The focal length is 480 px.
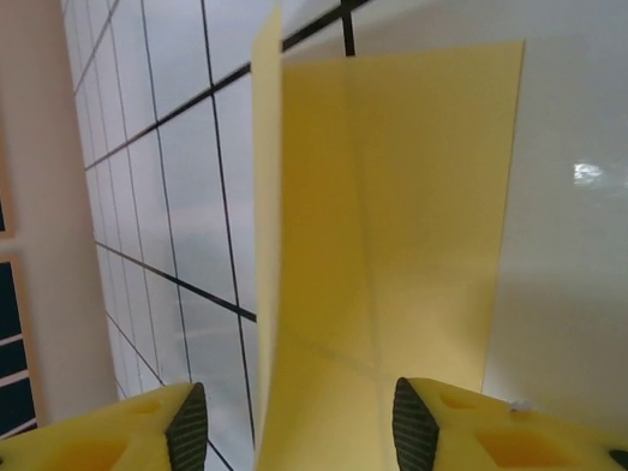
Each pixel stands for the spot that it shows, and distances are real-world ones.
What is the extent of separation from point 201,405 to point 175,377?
0.280 metres

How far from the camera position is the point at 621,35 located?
0.071 m

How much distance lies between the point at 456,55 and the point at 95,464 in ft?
0.321

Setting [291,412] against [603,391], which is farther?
[291,412]

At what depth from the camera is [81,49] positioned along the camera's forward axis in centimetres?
51.7

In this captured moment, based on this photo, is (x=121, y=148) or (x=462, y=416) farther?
(x=121, y=148)

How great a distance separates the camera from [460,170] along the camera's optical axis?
3.91 inches

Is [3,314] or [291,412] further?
[3,314]

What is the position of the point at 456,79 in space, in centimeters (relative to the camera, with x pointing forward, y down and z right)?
(9.7, -3.1, 2.9)

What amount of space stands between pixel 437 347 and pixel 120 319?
1.661ft

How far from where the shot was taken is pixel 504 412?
7.5 centimetres

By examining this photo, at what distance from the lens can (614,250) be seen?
0.077 metres

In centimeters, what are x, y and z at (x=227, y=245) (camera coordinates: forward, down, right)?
(21.9, 0.5, -4.0)

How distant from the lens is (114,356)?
25.82 inches

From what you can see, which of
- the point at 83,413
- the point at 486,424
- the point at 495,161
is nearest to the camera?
the point at 486,424

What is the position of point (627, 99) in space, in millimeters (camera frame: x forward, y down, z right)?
(72, -20, 46)

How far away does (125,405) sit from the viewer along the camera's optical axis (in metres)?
0.078

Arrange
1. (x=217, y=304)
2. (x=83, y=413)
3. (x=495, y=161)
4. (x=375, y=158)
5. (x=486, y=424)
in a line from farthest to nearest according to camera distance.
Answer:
1. (x=83, y=413)
2. (x=217, y=304)
3. (x=375, y=158)
4. (x=495, y=161)
5. (x=486, y=424)

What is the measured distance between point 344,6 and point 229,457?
0.777 feet

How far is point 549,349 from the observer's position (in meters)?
0.089

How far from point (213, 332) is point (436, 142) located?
0.613ft

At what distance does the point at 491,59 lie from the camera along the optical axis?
0.089 m

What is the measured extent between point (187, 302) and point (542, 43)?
0.249m
